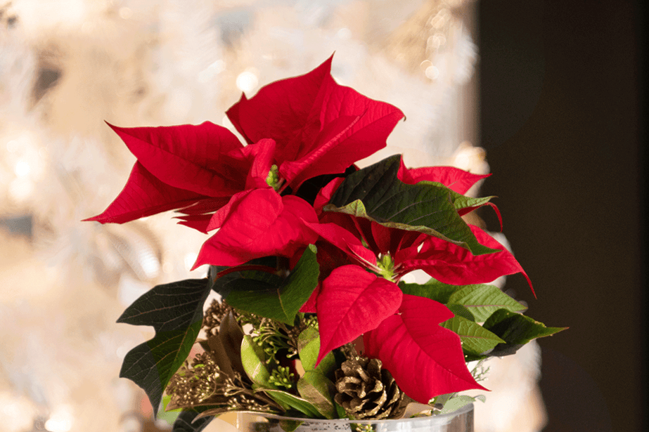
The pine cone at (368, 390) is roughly 0.047 m across.
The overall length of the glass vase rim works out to 0.152 m.
